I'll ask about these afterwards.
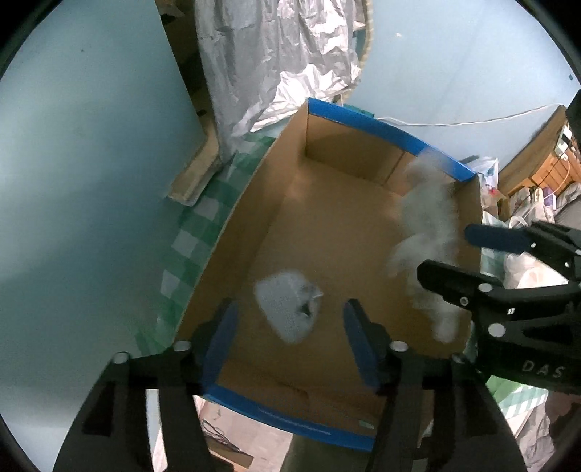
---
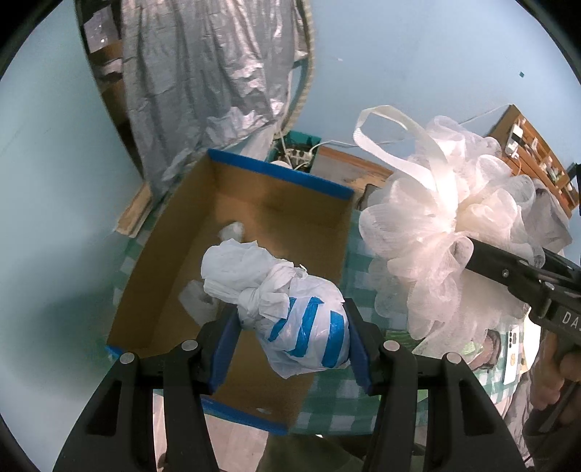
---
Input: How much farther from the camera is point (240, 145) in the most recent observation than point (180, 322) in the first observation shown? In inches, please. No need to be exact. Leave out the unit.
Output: 25
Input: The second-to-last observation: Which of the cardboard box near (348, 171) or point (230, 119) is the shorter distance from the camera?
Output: point (230, 119)
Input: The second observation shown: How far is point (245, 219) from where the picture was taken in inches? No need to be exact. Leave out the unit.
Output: 15
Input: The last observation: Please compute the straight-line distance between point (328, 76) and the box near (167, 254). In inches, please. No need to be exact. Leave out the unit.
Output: 45
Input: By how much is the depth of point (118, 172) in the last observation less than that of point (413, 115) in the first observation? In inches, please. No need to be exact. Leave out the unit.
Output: 28
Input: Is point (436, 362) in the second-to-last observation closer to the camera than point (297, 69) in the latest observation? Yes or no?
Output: yes
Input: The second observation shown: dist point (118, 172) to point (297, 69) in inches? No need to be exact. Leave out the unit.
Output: 42
